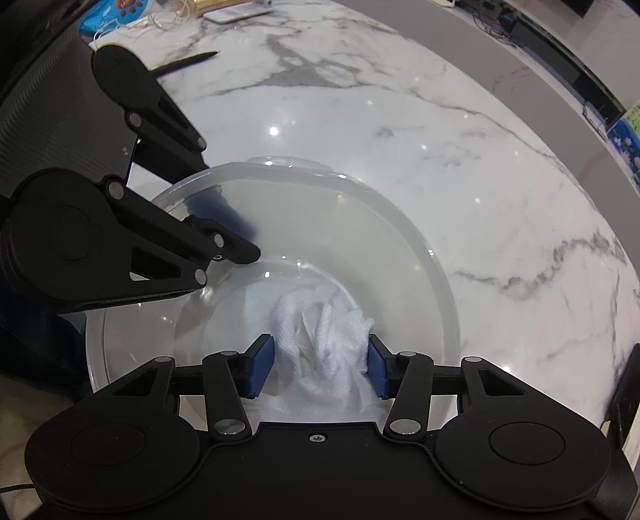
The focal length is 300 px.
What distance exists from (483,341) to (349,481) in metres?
0.197

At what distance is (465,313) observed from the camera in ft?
0.672

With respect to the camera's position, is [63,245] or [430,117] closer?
[63,245]

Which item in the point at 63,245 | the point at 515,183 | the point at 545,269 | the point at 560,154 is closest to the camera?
the point at 63,245

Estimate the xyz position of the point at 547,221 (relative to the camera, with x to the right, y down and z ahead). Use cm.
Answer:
(26.0, -5.4, 26.4)

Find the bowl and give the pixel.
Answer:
[400,248]

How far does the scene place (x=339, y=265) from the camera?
0.180 m

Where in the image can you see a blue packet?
(112, 15)

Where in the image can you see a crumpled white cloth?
(320,336)

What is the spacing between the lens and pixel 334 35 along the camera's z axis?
1.101ft

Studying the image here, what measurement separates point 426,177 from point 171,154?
0.211 m

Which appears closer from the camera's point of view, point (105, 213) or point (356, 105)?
point (105, 213)

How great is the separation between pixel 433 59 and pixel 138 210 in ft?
1.563

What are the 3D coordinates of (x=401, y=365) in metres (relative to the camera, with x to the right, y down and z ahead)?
(0.028, 0.032, 0.095)

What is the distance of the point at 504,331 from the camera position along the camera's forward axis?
0.205 meters

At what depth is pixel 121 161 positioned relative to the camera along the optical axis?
8.8 centimetres

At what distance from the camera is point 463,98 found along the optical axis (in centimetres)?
32.4

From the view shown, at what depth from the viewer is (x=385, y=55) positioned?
33.4 centimetres

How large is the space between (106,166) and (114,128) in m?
0.019

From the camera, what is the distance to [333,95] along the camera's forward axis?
0.893 feet
